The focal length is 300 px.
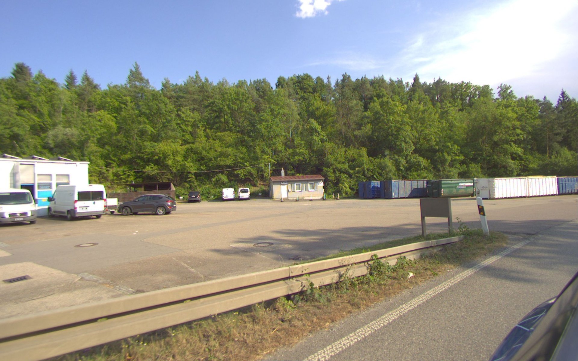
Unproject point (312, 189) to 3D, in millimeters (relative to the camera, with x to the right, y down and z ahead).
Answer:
(4535, 1985, 48530)

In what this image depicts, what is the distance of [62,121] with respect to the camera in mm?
55714

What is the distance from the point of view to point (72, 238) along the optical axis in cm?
1297

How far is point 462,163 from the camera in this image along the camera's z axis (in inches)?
2569

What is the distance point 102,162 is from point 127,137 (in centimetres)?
575

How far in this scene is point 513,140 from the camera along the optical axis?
208 feet

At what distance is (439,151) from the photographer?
59.1 meters

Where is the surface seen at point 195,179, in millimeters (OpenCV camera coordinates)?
(-17034, 386, 56722)

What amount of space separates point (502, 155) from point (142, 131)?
2780 inches

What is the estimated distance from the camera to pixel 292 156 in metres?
55.6

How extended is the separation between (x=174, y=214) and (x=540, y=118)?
289 feet

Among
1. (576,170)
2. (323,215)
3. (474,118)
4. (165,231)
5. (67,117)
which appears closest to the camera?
(165,231)

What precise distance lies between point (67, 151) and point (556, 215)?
62698 mm

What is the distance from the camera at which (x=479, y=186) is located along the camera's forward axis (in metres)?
37.7

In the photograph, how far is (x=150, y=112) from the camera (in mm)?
56798

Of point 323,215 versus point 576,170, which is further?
point 576,170

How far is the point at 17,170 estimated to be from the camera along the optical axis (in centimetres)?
2193

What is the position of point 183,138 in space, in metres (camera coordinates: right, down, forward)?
(-19.95, -7.35, 58.68)

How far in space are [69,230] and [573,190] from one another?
5809 centimetres

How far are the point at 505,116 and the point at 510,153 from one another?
718 centimetres

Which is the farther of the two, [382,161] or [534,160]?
[534,160]

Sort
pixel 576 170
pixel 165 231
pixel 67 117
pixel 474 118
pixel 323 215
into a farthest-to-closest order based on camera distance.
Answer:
1. pixel 474 118
2. pixel 67 117
3. pixel 576 170
4. pixel 323 215
5. pixel 165 231

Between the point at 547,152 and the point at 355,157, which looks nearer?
the point at 355,157
